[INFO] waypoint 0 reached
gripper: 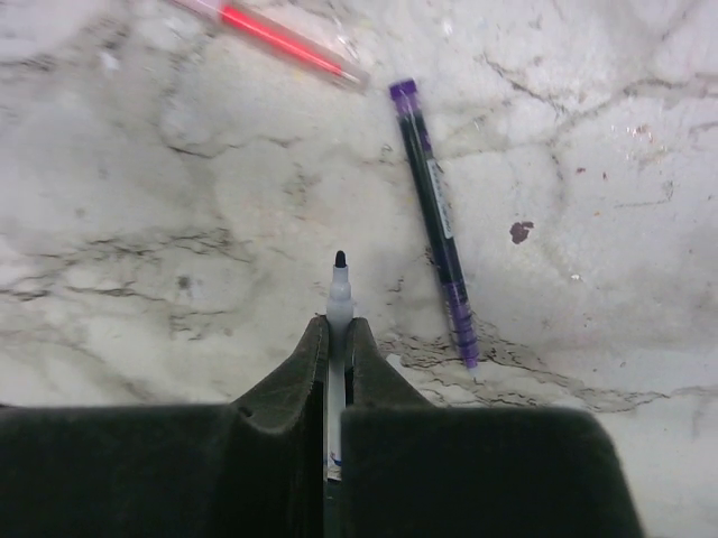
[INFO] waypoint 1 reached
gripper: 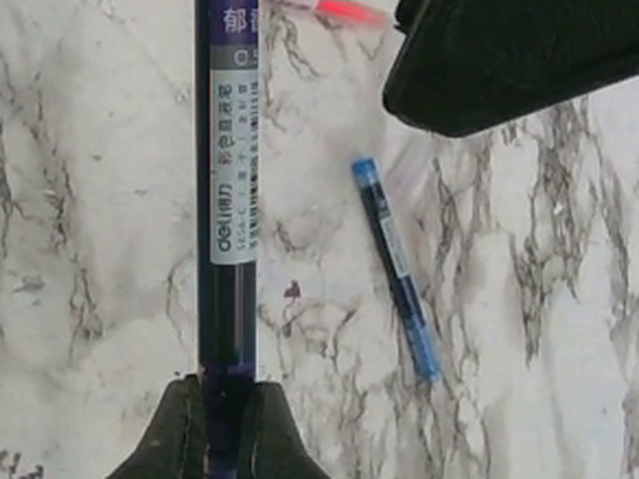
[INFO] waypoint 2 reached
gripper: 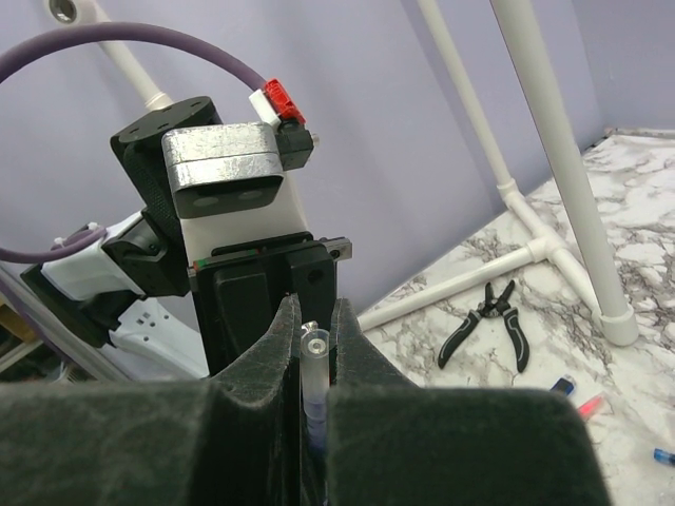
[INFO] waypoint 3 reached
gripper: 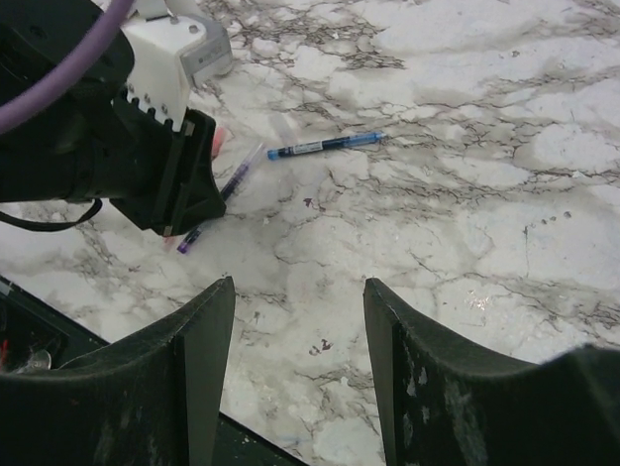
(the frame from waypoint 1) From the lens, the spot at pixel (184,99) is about 34.7 cm away.
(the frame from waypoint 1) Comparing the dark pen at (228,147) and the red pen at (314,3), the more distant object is the red pen.
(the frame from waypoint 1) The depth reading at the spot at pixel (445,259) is 44.0 cm.
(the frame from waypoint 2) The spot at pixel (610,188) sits 67.8 cm from the camera.
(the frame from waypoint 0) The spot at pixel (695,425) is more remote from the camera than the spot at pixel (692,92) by 3.9 cm.
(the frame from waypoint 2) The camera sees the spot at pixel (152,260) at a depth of 28.3 cm.
